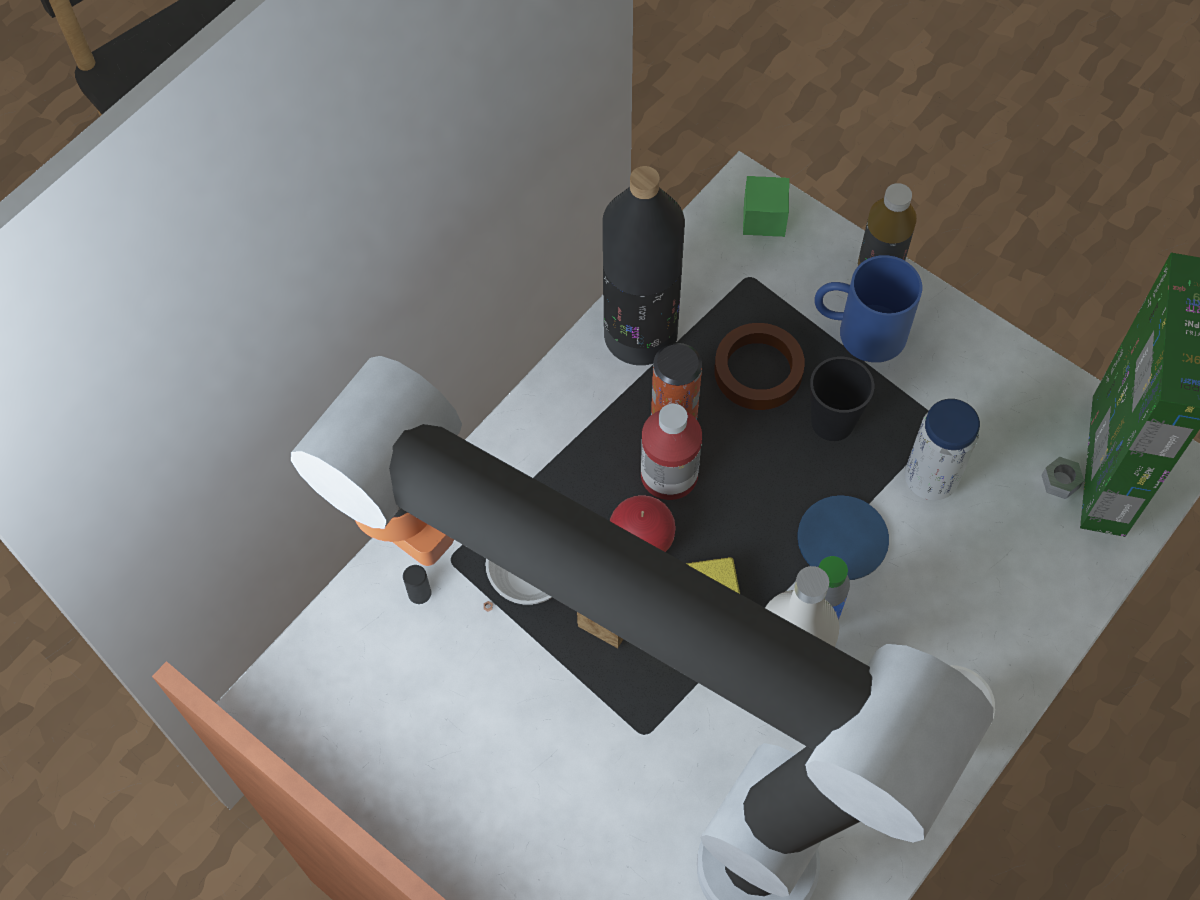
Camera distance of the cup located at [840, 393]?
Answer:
Roughly 1.89 m
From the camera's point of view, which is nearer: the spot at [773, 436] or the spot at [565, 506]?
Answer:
The spot at [565, 506]
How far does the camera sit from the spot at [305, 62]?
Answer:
Roughly 1.53 m
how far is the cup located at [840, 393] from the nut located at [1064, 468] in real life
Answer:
Roughly 0.27 m
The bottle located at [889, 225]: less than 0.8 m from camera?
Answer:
No
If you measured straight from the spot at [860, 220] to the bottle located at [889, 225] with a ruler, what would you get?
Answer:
Roughly 1.12 m
